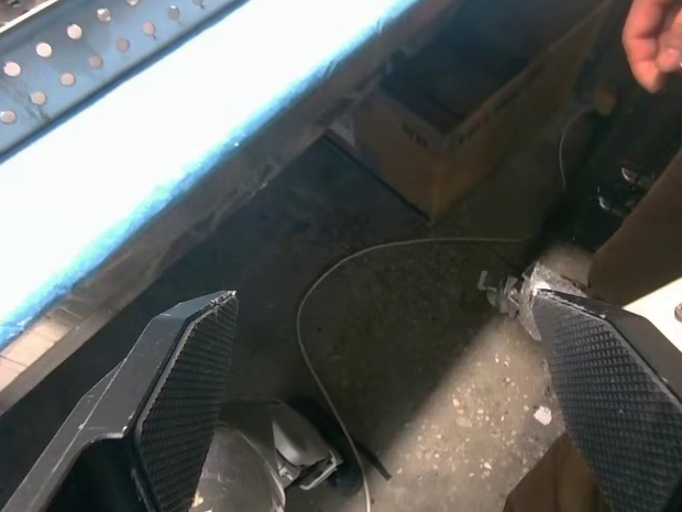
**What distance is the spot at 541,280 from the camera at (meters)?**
approximately 0.800 m

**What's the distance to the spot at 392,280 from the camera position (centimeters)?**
approximately 90.6 cm

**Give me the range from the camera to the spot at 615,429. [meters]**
approximately 0.076 m

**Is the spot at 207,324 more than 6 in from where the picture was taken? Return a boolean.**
false

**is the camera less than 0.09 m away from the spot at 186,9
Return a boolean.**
false

